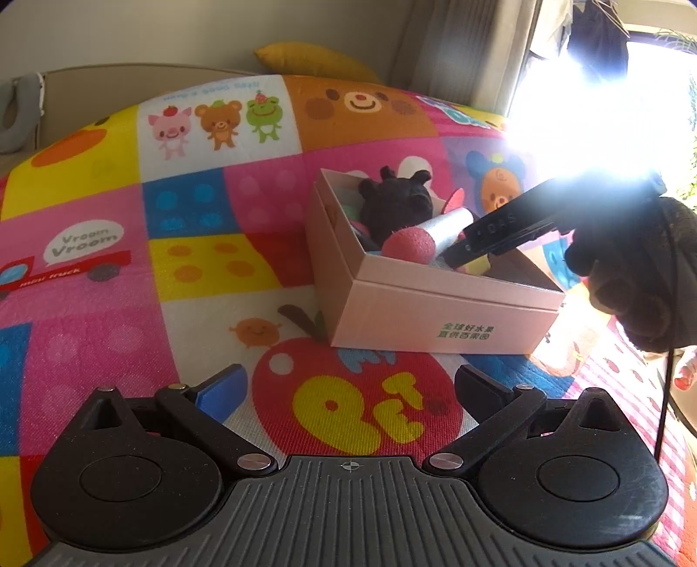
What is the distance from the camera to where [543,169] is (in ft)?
1.575

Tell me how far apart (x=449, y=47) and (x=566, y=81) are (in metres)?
1.276

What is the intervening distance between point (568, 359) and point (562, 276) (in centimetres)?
30.6

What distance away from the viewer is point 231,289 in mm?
232

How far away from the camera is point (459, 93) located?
66.1 centimetres

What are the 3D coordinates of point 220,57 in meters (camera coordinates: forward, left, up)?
(0.877, 0.453, 0.827)

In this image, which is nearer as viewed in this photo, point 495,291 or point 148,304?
point 148,304

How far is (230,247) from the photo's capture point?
0.285 metres

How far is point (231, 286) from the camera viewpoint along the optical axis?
0.768 feet

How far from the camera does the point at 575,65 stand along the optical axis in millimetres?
1198

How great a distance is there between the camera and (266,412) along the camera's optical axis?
154 millimetres

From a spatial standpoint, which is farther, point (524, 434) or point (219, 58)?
point (219, 58)

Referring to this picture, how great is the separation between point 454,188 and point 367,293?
0.308 metres

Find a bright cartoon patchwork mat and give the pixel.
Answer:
(209, 262)

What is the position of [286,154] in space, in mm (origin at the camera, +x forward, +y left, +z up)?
(363, 74, 163)

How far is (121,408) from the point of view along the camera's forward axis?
72 millimetres

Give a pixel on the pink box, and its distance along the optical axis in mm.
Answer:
[436,305], 206 mm

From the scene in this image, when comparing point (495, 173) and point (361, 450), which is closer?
point (361, 450)

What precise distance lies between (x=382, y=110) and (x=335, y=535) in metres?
0.457
